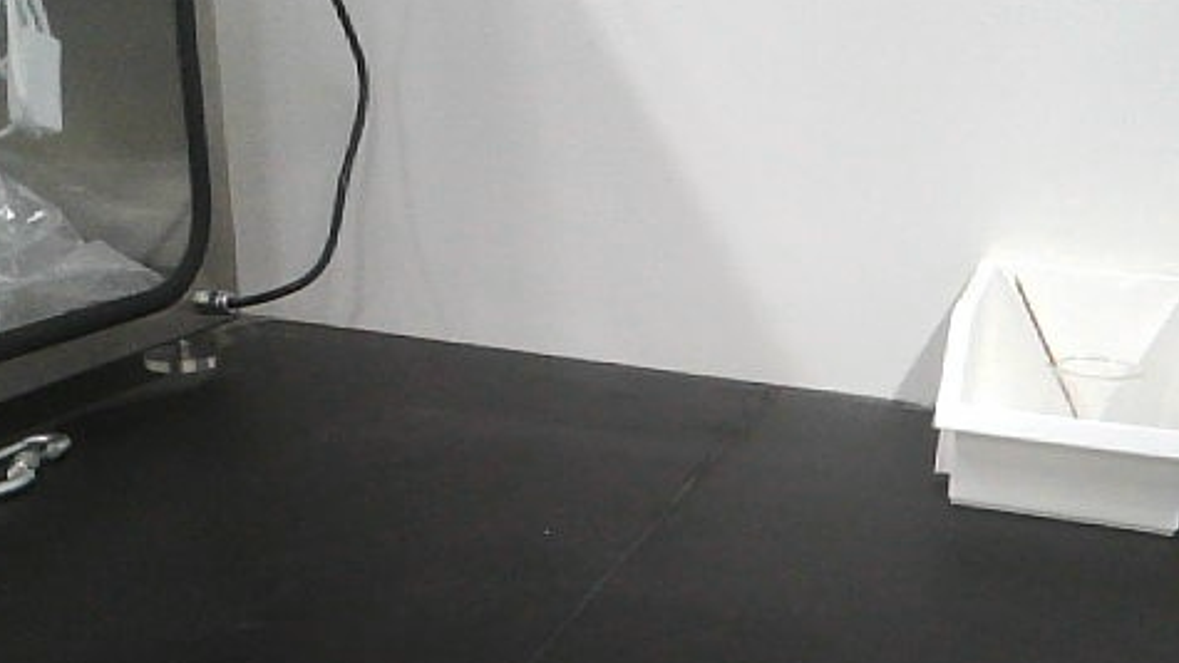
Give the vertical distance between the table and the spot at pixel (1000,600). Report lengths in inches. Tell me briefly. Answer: The spot at pixel (1000,600) is 0 inches above the table.
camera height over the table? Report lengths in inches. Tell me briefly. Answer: The camera is 10 inches above the table.
